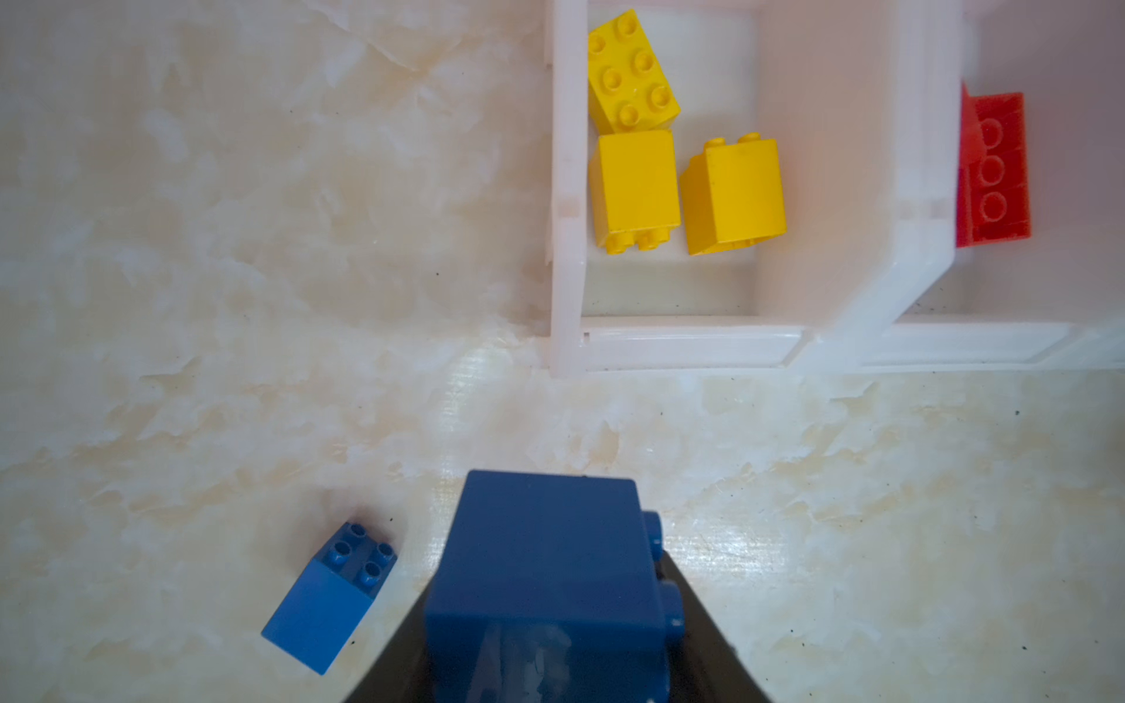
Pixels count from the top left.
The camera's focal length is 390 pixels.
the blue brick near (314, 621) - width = 3.1 centimetres.
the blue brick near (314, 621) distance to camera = 16.7 centimetres.
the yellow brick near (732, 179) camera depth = 16.9 centimetres.
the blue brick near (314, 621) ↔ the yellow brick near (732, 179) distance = 25.1 centimetres.
